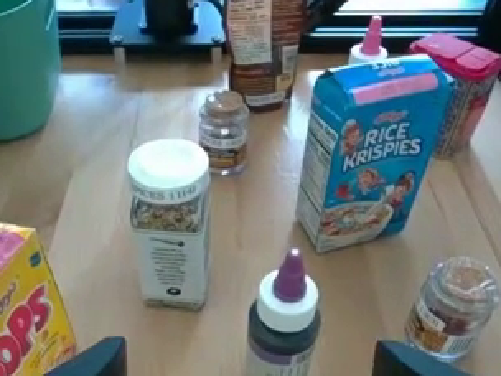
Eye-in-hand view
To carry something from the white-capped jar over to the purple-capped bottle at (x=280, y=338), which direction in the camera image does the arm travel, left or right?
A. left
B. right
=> B
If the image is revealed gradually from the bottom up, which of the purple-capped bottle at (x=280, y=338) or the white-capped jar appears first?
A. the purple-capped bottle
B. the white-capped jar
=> A
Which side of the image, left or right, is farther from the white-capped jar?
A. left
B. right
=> B
